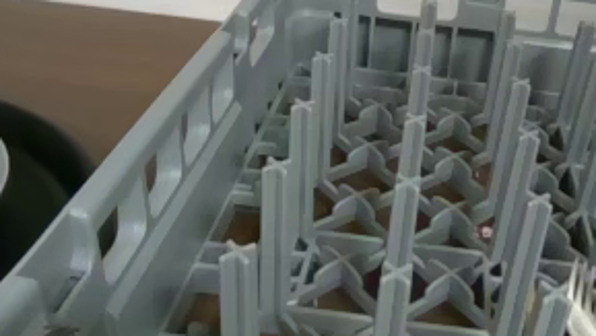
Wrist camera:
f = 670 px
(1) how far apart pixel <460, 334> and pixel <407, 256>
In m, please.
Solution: approximately 0.054 metres
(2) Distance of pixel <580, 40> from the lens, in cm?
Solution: approximately 46.2 centimetres
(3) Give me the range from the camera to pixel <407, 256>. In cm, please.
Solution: approximately 33.7 centimetres
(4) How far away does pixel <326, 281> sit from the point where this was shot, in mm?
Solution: approximately 324 millimetres
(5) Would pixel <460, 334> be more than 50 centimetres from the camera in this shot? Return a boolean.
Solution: false
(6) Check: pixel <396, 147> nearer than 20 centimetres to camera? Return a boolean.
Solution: false
